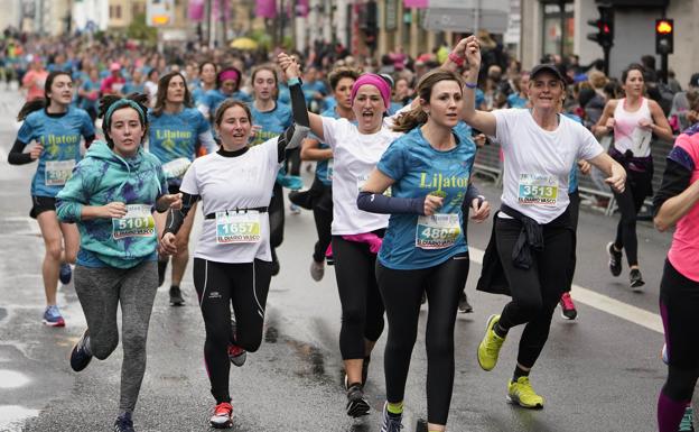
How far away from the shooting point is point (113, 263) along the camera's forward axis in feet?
24.0

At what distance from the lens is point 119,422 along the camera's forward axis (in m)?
7.15

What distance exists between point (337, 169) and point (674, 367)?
2669 millimetres

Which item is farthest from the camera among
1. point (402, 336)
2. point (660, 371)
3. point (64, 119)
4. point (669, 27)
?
point (669, 27)

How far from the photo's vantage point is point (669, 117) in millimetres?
18094

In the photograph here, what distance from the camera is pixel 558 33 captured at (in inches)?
1494

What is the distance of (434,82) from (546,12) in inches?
1294

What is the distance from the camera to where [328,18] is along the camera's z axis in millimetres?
70875

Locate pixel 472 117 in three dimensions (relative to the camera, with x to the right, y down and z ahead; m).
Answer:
(0.63, -0.51, 7.72)

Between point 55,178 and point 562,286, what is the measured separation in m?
4.32

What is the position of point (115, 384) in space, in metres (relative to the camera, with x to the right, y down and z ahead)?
(-1.31, 0.94, 8.45)

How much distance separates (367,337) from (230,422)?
1104 mm

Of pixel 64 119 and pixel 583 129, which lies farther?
pixel 64 119

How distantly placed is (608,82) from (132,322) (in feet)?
35.4

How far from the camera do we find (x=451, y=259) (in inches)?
270

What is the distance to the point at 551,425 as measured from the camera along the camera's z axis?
7465 millimetres

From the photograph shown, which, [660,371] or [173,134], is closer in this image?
[660,371]

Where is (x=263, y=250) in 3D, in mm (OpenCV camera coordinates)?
(-445, 180, 7809)

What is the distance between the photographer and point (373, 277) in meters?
8.01

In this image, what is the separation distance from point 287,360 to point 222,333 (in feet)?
5.39

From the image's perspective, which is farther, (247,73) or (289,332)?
(247,73)

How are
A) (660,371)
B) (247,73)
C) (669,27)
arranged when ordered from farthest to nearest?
(247,73)
(669,27)
(660,371)

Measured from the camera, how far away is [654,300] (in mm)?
11469
